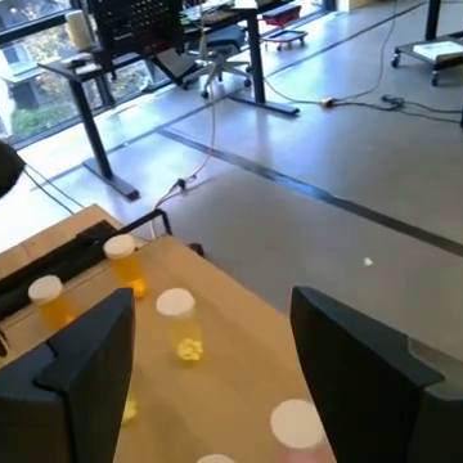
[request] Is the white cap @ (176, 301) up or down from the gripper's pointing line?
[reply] down
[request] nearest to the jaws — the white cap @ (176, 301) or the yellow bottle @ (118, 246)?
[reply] the white cap
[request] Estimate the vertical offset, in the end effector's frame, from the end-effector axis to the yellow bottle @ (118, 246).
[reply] down 8.5 cm
